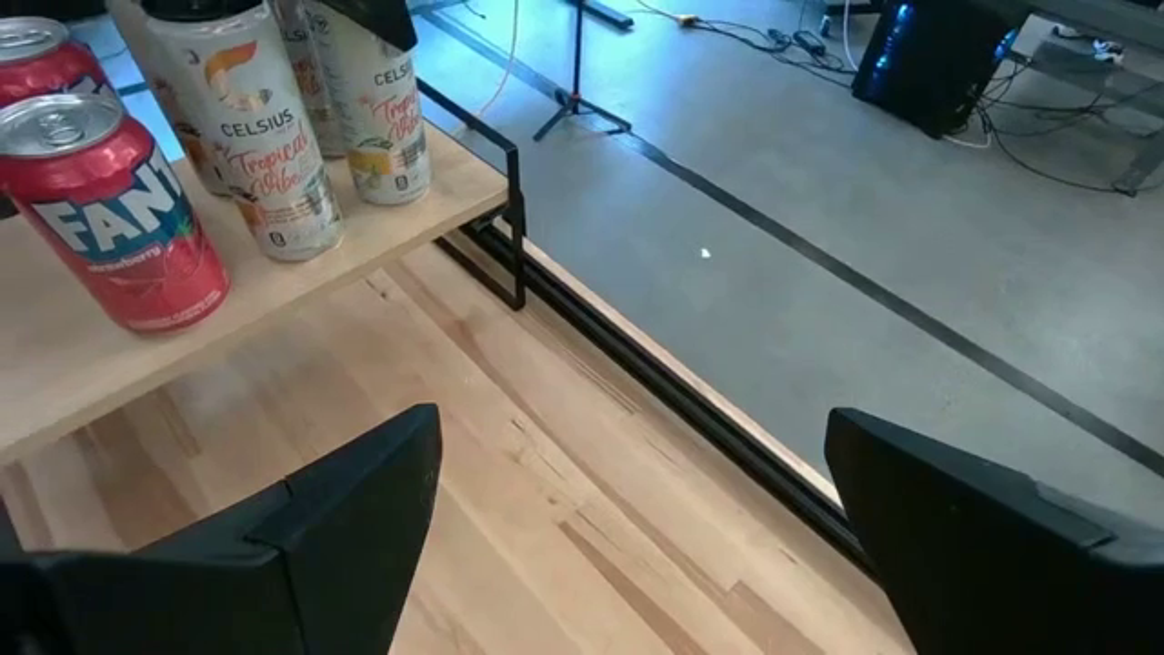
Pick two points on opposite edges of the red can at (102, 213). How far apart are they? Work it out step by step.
Physical span ≈ 6.5 cm
Edge pixels: (57, 251), (165, 162)
Span in pixels = sqrt((165 - 57)^2 + (251 - 162)^2) = 140 px
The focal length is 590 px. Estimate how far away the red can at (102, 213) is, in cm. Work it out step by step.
Depth = focal length * physical span / span in pixels = 590 * 6.5 / 140 = 27.4 cm
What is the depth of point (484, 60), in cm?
269.1
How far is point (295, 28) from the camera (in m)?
0.385
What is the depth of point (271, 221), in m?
0.360
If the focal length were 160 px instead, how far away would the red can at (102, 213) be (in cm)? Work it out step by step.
Depth = focal length * physical span / span in pixels = 160 * 6.5 / 140 = 7.4 cm
